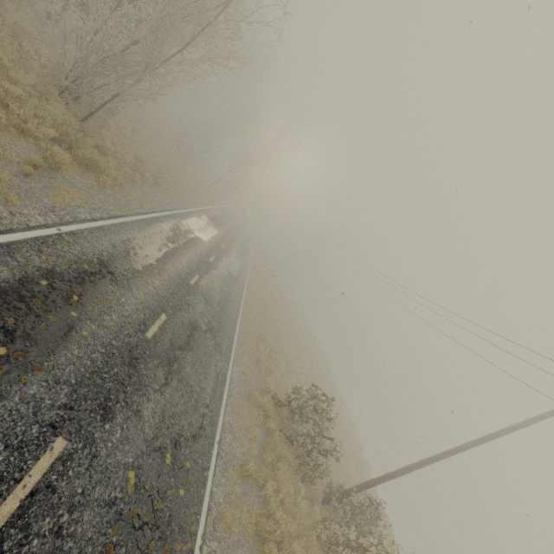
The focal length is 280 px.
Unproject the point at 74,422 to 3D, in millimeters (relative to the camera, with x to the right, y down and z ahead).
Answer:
(-3521, 2530, 4805)

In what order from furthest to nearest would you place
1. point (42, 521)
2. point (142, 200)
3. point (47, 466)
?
point (142, 200), point (47, 466), point (42, 521)

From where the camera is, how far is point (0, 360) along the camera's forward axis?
4.39 metres

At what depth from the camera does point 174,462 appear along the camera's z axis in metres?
6.28

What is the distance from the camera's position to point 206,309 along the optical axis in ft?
41.5

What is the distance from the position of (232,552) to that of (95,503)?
410 cm

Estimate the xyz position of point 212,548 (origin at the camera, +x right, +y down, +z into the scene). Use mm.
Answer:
(-1432, 6027, 6152)

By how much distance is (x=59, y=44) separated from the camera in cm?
1584

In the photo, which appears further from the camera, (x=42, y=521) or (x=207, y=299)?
(x=207, y=299)

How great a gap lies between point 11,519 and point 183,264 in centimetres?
1053

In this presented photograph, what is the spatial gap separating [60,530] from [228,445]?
17.8 ft

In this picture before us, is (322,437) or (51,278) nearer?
(51,278)

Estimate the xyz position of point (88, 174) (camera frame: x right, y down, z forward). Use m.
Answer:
(-7.12, -3.88, 10.47)

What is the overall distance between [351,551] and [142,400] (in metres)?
8.87

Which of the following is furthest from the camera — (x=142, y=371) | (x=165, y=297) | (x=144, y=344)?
(x=165, y=297)

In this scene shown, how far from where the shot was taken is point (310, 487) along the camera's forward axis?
11.8m

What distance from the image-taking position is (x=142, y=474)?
5.41 metres

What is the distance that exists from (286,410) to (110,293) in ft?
33.2

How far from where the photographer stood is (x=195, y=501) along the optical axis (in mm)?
6246

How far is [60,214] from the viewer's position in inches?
314

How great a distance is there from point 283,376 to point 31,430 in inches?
583

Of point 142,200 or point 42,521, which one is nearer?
point 42,521
